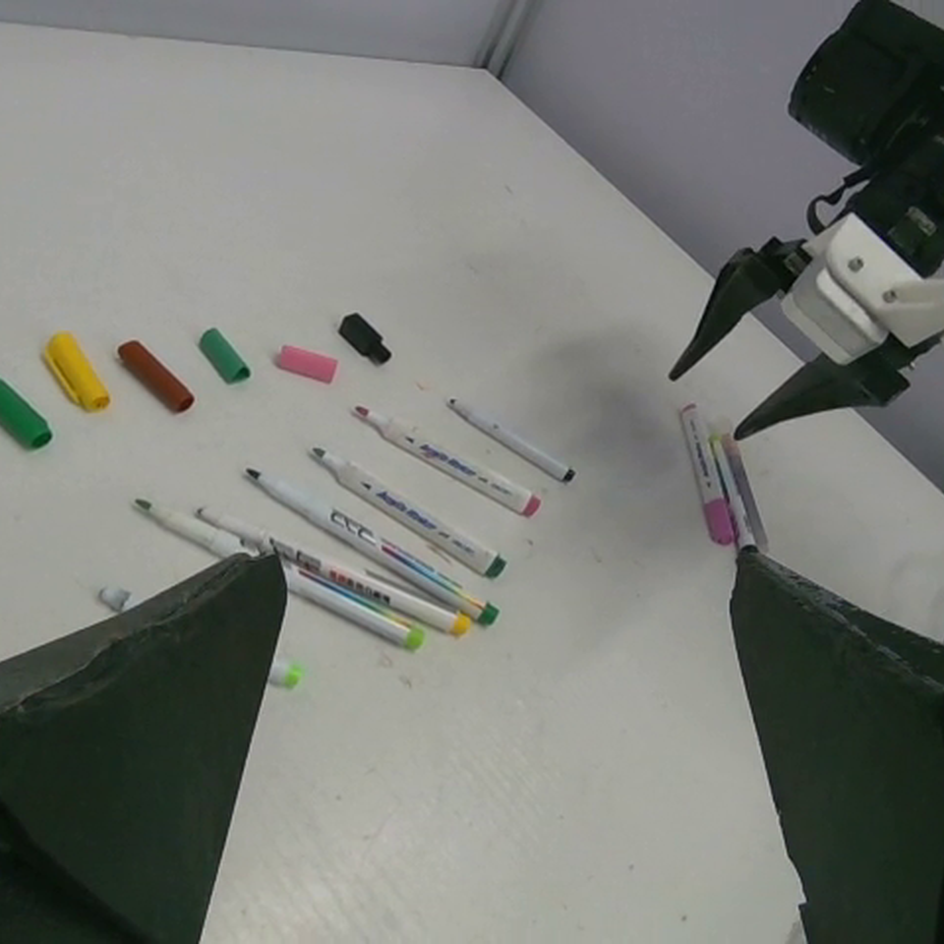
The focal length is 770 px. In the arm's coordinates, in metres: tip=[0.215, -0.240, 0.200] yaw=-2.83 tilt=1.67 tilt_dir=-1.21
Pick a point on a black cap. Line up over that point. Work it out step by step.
Black cap: at (364, 339)
Where the gripper would land: (276, 870)
Error right in the picture ~ -0.018 m, after correcting for the viewing angle (in raw pixels, the point is right of the landing spot)
Error up in the picture ~ 0.282 m
Picture right, in the arm's axes = (cos(yaw), sin(yaw)) = (cos(-2.83), sin(-2.83)) = (-0.952, -0.307)
Picture up, in the arm's axes = (-sin(yaw), cos(yaw)) = (0.307, -0.952)
Move = error right * picture right + error up * picture up = -0.018 * (-0.952, -0.307) + 0.282 * (0.307, -0.952) = (0.104, -0.263) m
New position = tip + move = (0.215, -0.240) + (0.104, -0.263) = (0.319, -0.503) m
Length of the move = sqrt(0.104**2 + (-0.263)**2) = 0.283 m
Lined up to begin with (within 0.02 m)? 0.283 >= 0.02, so no
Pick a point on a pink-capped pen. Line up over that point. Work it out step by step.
Pink-capped pen: at (712, 500)
Where the gripper would land: (276, 870)
Error right in the picture ~ 0.224 m
Error up in the picture ~ 0.263 m
Picture right, in the arm's axes = (cos(yaw), sin(yaw)) = (cos(-2.83), sin(-2.83)) = (-0.952, -0.307)
Picture up, in the arm's axes = (-sin(yaw), cos(yaw)) = (0.307, -0.952)
Move = error right * picture right + error up * picture up = 0.224 * (-0.952, -0.307) + 0.263 * (0.307, -0.952) = (-0.133, -0.319) m
New position = tip + move = (0.215, -0.240) + (-0.133, -0.319) = (0.082, -0.559) m
Length of the move = sqrt((-0.133)**2 + (-0.319)**2) = 0.346 m
Lined up to begin with (within 0.02 m)? 0.346 >= 0.02, so no
